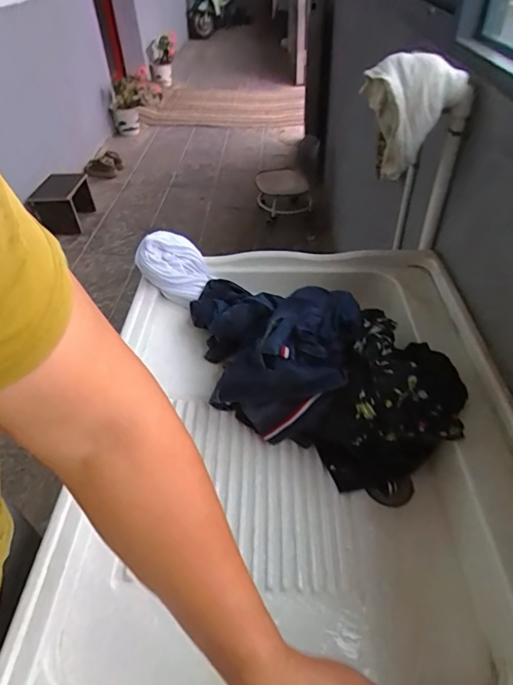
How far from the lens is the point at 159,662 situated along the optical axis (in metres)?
0.441

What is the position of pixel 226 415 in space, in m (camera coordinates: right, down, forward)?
(-0.044, 0.107, 0.661)

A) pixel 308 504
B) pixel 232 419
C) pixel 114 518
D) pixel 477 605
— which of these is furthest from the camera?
pixel 232 419

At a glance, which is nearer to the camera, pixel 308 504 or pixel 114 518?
pixel 114 518

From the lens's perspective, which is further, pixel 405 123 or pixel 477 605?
pixel 405 123

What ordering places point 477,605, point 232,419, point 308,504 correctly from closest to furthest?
point 477,605 < point 308,504 < point 232,419

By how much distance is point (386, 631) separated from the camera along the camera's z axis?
48.8 cm

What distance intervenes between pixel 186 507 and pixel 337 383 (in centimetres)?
33.2

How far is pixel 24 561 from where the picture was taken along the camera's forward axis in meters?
0.464

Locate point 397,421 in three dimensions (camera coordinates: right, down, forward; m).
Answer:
(0.178, 0.100, 0.568)

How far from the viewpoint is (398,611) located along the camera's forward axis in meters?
0.496

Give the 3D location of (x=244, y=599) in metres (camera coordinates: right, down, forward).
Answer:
(-0.008, 0.176, 0.307)

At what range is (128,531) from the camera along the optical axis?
0.991 ft

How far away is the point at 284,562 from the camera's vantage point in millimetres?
518

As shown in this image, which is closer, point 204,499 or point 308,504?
point 204,499

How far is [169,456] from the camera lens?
0.290 metres

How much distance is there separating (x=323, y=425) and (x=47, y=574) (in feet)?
1.143

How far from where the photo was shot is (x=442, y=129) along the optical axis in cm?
76.4

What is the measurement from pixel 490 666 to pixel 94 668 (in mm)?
387

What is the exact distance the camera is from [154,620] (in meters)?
0.465

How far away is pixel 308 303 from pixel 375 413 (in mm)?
179

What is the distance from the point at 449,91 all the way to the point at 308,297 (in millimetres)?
446

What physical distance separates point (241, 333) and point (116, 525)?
16.36 inches
